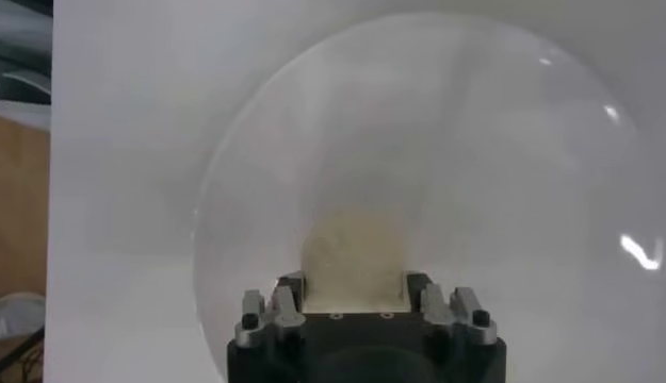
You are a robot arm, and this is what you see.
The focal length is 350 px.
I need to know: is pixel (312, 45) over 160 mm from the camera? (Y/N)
Y.
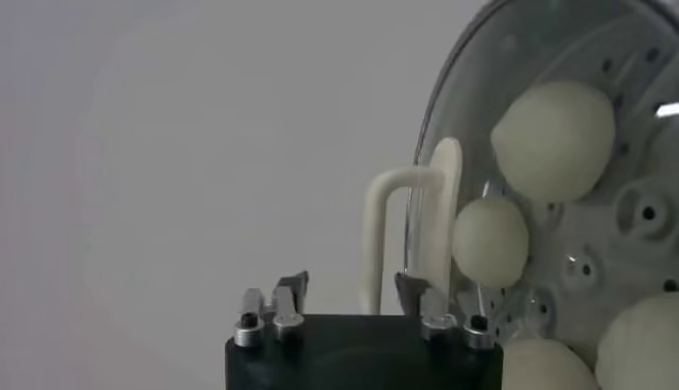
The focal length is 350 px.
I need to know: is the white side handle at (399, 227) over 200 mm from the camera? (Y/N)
Y.
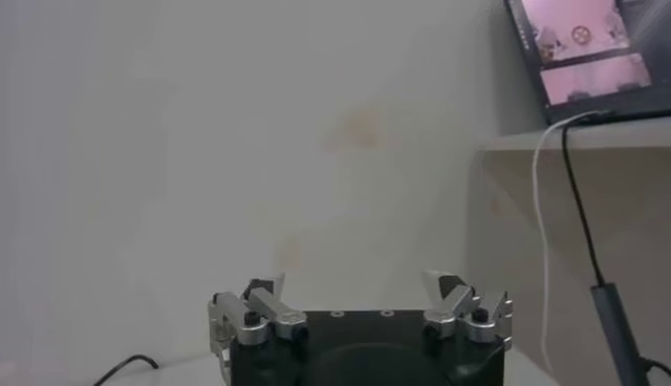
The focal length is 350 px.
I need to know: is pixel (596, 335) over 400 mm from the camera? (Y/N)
Y.
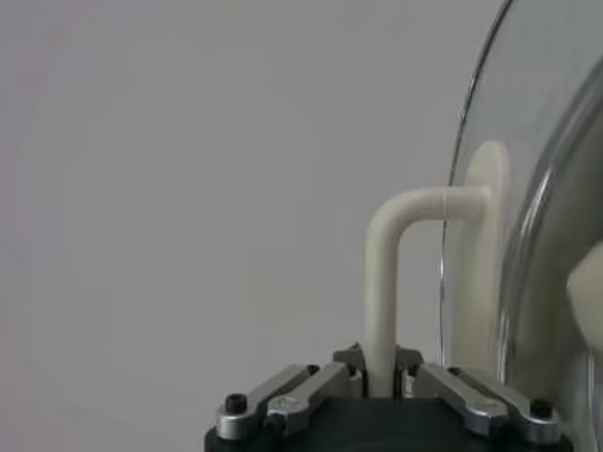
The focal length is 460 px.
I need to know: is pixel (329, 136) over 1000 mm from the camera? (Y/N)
N.
